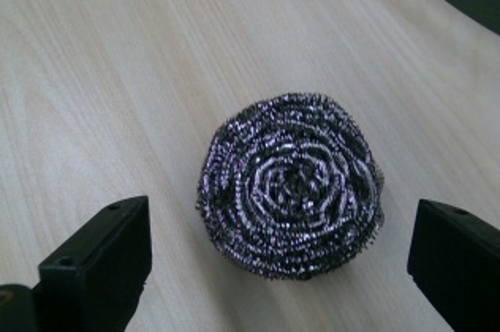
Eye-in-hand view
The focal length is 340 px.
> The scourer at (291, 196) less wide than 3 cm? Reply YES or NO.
NO.
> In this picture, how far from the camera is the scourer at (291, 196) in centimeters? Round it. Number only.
10
